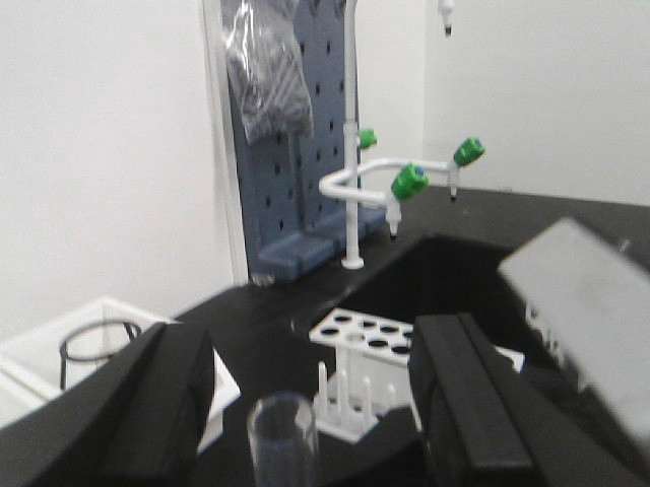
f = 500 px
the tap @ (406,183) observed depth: 0.7 meters
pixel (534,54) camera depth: 1.3 meters
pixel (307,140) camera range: 1.0 meters
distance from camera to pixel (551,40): 1.3 meters
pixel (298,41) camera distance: 1.0 meters
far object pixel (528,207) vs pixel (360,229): pixel (528,207)
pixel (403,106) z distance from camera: 1.5 meters
